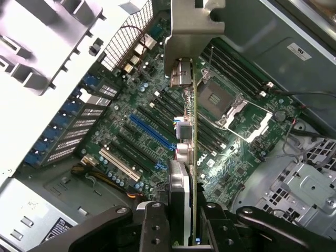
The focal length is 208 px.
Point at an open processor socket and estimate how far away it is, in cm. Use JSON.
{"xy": [221, 100], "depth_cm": 37.3}
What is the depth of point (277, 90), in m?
0.36
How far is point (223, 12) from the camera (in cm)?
30.4
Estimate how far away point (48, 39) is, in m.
0.38
